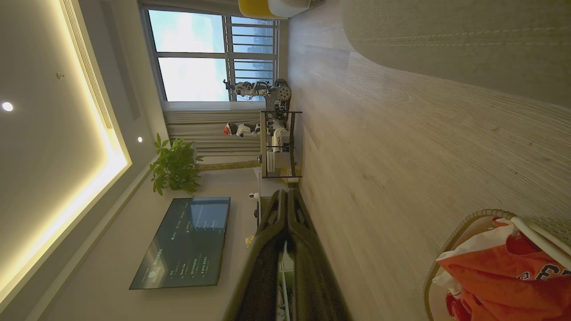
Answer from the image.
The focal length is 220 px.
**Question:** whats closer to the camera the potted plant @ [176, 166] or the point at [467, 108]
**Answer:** The point at [467, 108].

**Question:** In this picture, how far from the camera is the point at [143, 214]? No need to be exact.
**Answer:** About 309 cm.

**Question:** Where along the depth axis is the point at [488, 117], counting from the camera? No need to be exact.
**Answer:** About 47 cm.

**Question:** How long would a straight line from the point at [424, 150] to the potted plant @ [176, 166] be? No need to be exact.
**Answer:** About 372 cm.

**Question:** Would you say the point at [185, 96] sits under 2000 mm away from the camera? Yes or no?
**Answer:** No.

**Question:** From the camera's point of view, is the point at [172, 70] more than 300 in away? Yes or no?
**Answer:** No.

